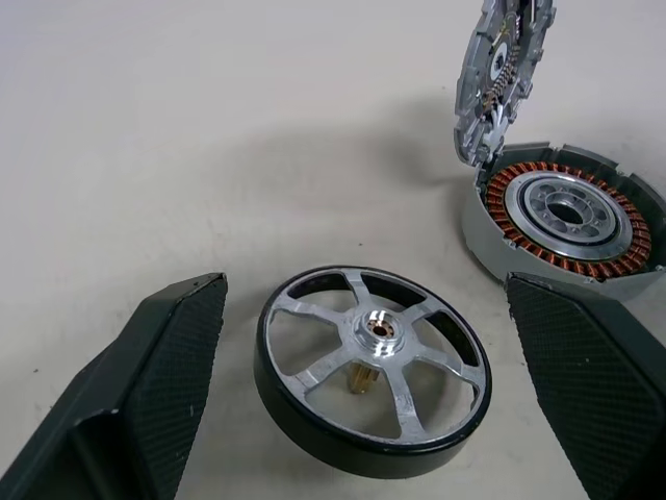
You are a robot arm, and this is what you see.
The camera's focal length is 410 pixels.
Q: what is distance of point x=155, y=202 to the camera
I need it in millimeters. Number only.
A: 213
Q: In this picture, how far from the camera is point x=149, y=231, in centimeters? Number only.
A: 20.1
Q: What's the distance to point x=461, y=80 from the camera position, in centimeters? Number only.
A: 16.0
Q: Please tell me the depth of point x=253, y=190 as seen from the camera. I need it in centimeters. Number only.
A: 22.3
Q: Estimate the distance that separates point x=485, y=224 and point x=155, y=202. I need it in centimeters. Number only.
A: 16.4
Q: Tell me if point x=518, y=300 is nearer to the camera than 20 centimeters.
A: Yes.
